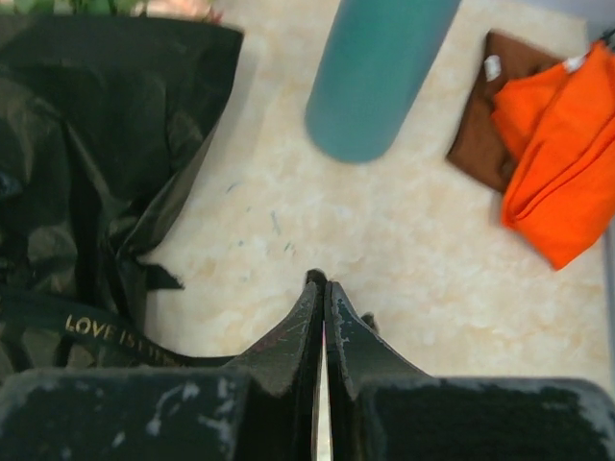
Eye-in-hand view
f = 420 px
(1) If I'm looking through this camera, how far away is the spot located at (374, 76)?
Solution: Looks like 0.314 m.
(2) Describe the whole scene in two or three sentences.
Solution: A dark gripper reaches in from the bottom of the view over a pale, mottled surface. Black wrapping material with some lettering on it lies on the left, and a teal cylindrical object stands near the top. Orange and brown cloths lie at the upper right, and a bit of pink and green shows at the top left.
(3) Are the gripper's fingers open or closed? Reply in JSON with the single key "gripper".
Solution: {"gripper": "closed"}
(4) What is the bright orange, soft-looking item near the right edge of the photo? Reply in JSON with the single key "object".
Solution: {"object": "folded cloth"}
